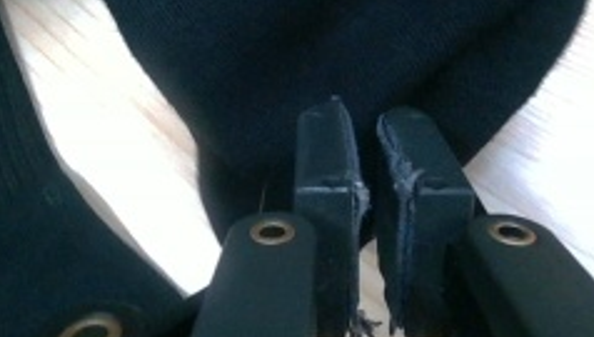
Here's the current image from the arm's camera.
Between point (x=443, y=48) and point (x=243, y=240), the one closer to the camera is point (x=243, y=240).
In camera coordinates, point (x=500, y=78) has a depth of 0.10 m.
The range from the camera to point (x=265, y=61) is 0.10 m.
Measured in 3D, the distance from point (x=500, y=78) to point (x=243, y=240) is 0.06 m.
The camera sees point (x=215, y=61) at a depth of 0.10 m.
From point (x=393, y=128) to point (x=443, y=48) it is 0.02 m.
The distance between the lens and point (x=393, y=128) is 0.09 m.
